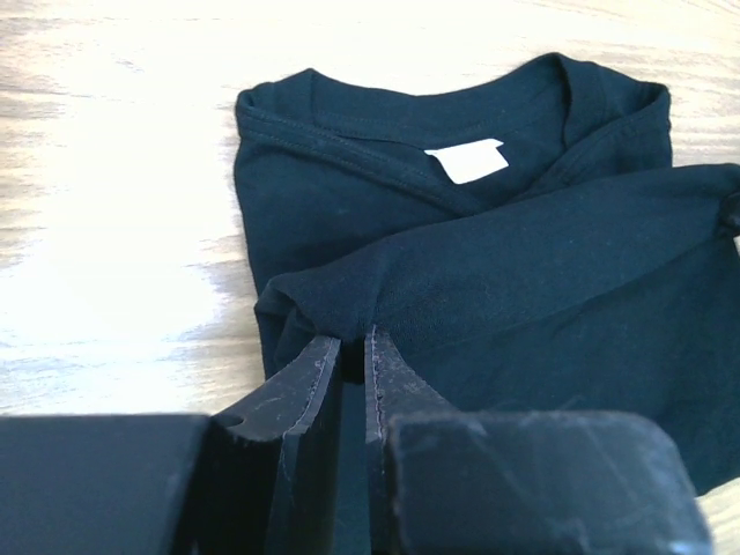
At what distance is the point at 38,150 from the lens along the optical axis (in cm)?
18.8

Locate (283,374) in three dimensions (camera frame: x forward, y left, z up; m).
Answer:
(0.101, 0.020, -0.020)

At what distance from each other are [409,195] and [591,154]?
0.364 ft

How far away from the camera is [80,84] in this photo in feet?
0.63

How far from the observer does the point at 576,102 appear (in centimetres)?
24.9

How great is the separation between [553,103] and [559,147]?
0.080 ft

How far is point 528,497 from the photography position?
0.03 metres

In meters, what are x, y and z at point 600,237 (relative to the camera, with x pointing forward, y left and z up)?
(0.210, -0.106, 0.022)

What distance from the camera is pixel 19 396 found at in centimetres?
18.6

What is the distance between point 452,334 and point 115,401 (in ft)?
0.49

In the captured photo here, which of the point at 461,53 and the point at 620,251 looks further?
the point at 461,53

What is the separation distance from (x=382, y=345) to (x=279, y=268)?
0.327 feet

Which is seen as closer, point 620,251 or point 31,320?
point 31,320

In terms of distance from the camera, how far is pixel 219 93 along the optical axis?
0.21 metres

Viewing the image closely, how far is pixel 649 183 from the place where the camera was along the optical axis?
0.23 metres

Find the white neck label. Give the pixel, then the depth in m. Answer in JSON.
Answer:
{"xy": [466, 161], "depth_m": 0.235}

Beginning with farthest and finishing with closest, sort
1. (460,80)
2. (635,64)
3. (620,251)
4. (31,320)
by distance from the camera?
(635,64) → (460,80) → (620,251) → (31,320)

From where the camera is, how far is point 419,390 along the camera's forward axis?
0.298ft
